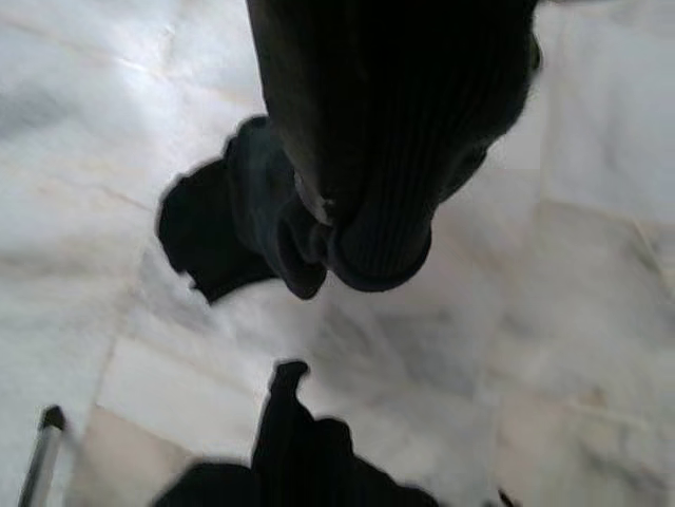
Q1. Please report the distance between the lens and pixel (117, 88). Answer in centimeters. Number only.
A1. 55.5

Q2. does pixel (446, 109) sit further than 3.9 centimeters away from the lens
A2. Yes

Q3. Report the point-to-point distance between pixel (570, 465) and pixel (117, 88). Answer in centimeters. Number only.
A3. 83.3

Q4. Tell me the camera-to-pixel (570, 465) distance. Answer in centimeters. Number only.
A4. 62.5

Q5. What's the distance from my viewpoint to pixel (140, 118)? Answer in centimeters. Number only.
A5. 55.8

